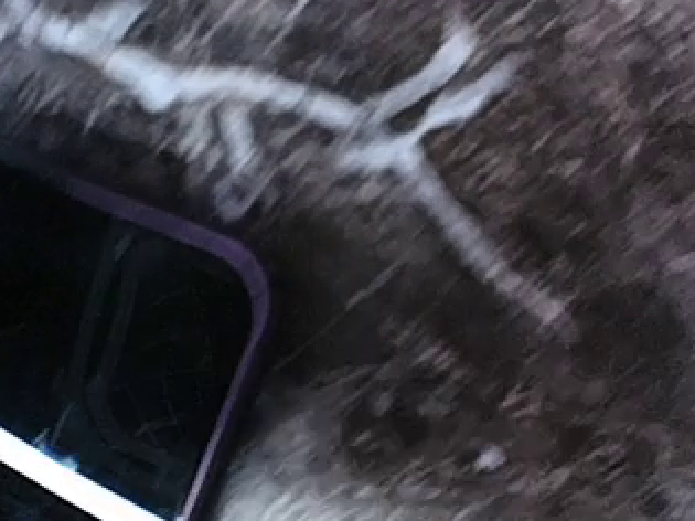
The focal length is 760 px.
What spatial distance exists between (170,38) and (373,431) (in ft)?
0.270

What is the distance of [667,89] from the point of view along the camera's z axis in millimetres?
126

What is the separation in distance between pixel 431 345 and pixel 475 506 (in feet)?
0.104

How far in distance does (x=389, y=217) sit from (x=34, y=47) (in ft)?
0.258

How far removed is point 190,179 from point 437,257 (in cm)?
4.7

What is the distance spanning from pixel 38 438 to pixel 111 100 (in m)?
0.067

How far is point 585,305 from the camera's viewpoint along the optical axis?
5.13 inches

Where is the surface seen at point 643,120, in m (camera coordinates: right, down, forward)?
(0.053, -0.024, 0.127)

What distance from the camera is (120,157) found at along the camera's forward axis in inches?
5.43

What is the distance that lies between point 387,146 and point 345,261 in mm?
22

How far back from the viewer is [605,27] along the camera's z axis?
126mm

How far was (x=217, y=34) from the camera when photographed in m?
0.134

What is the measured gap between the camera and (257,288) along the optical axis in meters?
0.126

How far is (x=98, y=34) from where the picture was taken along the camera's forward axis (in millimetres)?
137

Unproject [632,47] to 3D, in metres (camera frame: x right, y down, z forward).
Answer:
(0.052, -0.037, 0.126)

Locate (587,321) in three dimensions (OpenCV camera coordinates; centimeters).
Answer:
(4.3, 1.1, 13.0)

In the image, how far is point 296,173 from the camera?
0.134 metres

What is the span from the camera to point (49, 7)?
0.453 feet
